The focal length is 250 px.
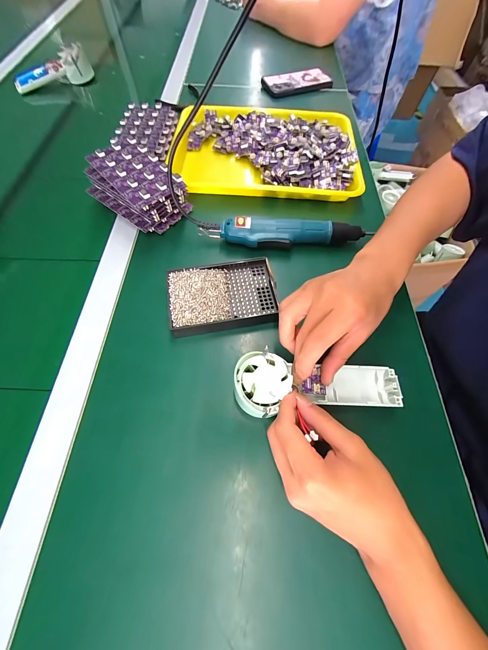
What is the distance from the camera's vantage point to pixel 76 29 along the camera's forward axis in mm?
1002

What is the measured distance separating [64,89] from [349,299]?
85.2 cm

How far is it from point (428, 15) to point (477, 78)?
1678mm

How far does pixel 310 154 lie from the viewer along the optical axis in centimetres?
43.1

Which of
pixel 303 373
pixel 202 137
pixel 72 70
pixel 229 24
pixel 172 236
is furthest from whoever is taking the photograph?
pixel 229 24

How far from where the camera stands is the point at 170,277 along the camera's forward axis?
332mm

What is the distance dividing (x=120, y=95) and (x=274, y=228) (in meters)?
0.676

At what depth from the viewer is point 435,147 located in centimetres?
125.6

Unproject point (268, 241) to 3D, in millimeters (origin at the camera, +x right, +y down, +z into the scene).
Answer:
(35, -120, 364)

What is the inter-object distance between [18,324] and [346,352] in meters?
1.129

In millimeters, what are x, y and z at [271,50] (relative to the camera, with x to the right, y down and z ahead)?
(80, -803, 740)

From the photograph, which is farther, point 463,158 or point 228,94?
point 228,94

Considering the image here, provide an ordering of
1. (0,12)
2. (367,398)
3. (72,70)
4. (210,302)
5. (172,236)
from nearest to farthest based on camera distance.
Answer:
(367,398)
(210,302)
(172,236)
(72,70)
(0,12)

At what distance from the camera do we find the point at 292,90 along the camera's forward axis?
591 millimetres

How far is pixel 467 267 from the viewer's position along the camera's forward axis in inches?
12.21

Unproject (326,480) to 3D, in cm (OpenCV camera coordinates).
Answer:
(6.0, 11.3, 18.4)

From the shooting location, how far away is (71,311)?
101.6 cm

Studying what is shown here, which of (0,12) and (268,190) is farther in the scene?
(0,12)

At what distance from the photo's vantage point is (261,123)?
466mm

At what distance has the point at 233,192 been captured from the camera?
42.7cm

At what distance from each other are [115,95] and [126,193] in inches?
22.30

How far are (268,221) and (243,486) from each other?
0.330 metres

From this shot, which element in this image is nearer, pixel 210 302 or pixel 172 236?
pixel 210 302
